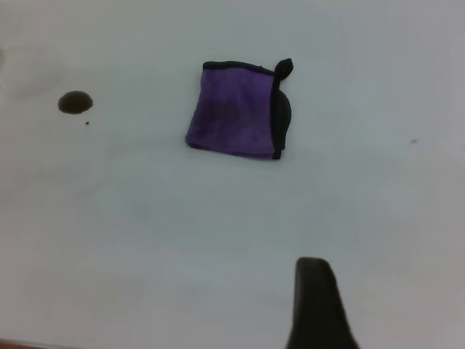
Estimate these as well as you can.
[request] Do you know how wide the stain at (75, 101) is?
[1] 2.1 centimeters [2] 7.4 centimeters [3] 4.0 centimeters [4] 1.1 centimeters
[reply] 3
